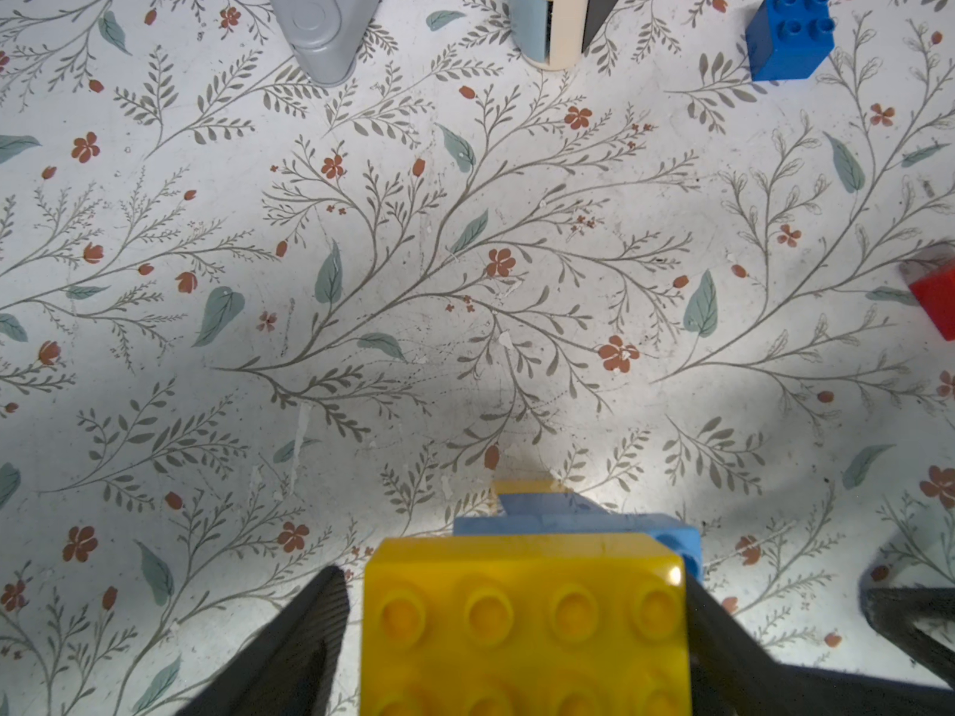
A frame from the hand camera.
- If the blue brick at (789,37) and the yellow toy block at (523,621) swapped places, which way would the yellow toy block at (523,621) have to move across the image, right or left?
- right
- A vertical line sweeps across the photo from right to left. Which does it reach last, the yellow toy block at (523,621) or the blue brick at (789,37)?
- the yellow toy block
